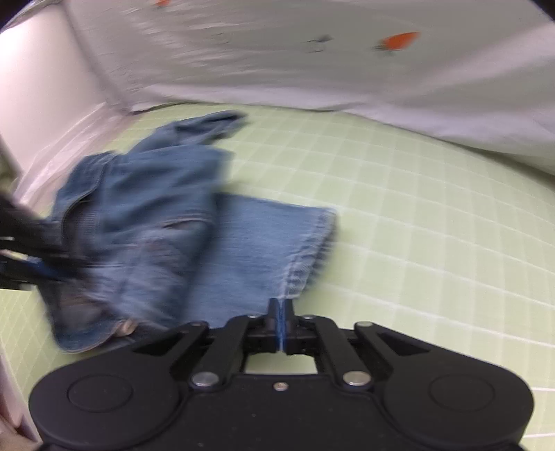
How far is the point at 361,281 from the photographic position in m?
0.216

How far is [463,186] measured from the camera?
0.272 m

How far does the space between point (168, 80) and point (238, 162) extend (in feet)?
1.334

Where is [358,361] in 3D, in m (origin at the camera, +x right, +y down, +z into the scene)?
(0.020, 0.033, 0.062)

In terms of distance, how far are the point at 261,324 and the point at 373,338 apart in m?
0.044

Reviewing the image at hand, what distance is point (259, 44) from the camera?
0.350 m

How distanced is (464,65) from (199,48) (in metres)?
0.482

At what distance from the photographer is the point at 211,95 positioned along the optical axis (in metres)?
0.491

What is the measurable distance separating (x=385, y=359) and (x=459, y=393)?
0.024 metres

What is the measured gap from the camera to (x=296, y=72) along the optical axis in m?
0.377

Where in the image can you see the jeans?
(149,215)

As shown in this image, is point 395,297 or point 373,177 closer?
point 395,297

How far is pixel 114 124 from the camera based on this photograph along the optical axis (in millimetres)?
573

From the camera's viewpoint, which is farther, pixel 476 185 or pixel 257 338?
pixel 476 185

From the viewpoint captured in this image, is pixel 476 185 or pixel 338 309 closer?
pixel 338 309

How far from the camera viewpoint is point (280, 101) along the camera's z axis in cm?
43.0

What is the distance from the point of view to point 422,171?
0.969ft

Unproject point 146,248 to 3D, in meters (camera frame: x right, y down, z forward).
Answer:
(-0.096, 0.005, 0.162)
